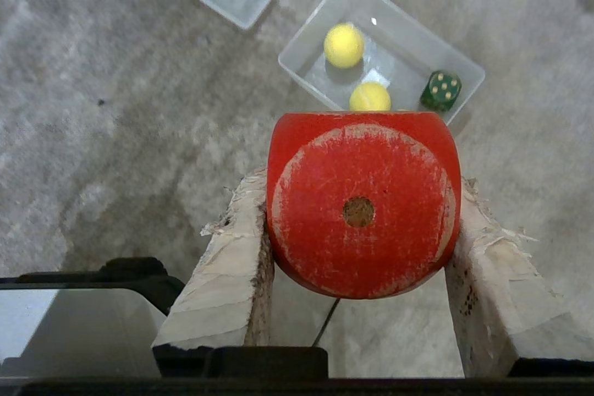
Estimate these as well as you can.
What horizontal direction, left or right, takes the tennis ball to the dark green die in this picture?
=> right
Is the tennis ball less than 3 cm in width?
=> nope
